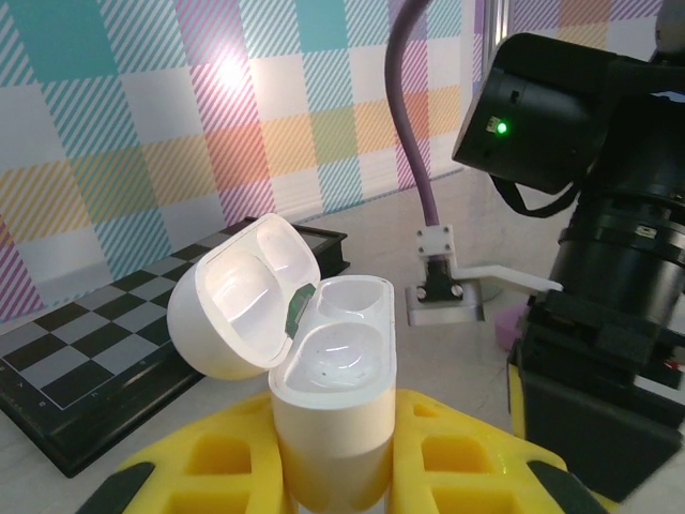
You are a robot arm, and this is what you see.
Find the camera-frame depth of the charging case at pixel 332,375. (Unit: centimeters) The charging case at pixel 332,375 sits about 6.8 centimeters away.
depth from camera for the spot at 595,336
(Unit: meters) It's 0.182 meters away.
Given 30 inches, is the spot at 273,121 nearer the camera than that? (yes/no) Yes.
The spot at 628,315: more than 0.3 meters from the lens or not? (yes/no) No.
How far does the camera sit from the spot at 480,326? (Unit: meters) About 0.399 meters from the camera.
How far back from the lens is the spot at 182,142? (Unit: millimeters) Estimated at 589 millimeters.
